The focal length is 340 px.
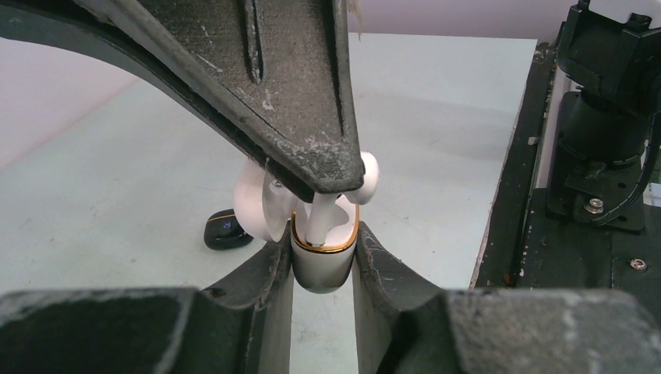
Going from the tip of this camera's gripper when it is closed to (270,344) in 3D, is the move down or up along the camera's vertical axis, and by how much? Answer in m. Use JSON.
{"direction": "down", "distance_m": 0.017}

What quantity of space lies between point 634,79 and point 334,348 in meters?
0.298

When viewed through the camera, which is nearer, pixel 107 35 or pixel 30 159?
pixel 107 35

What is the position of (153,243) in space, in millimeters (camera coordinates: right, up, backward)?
(-200, -62, -370)

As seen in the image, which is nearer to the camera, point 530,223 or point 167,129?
point 530,223

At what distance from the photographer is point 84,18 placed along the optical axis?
0.285ft

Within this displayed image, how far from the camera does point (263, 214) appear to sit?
98 millimetres

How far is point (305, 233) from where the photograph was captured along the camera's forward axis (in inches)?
4.11

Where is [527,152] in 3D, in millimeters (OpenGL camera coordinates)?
(222, 41, -380)

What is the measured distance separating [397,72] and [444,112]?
0.131m

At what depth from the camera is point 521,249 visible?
0.946ft

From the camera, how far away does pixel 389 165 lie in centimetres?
38.7

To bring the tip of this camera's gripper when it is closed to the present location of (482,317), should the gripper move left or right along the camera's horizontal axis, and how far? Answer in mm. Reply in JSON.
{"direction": "right", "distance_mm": 17}

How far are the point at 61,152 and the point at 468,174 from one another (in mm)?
620

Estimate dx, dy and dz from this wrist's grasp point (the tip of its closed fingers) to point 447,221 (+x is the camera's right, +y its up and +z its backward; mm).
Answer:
(113, -15, -172)

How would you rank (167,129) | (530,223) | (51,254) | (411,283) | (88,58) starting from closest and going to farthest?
(411,283)
(530,223)
(51,254)
(167,129)
(88,58)

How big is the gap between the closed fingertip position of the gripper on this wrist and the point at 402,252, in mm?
177

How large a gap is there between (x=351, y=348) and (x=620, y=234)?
24.0cm

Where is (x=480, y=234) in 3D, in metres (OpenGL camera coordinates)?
(0.136, -0.043, -0.307)

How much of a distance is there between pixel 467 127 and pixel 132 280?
41.2 cm

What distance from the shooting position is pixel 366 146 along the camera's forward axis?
1.371 feet

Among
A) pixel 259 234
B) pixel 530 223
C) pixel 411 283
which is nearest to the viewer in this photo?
pixel 411 283

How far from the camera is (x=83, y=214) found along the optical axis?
425 mm

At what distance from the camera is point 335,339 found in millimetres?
265

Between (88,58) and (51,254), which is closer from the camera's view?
(51,254)

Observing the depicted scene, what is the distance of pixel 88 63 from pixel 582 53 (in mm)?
742

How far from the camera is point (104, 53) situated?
0.098 m
